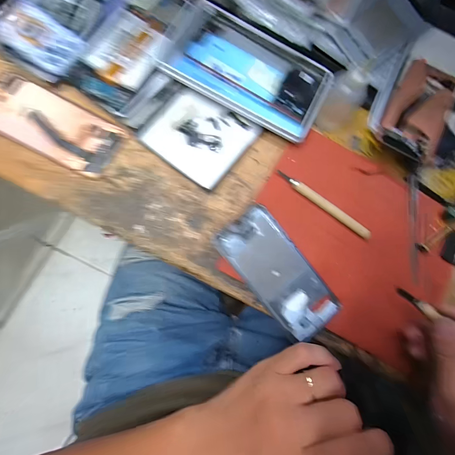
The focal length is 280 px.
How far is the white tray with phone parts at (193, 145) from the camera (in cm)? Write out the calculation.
Edges: (163, 106), (235, 162)
Physical size ≈ 10.3 cm
Apparent size = √((235 - 163)² + (162 - 106)²) = 91 px
Depth = focal length · physical size / apparent size = 280 · 10.3 / 91 = 31.7 cm
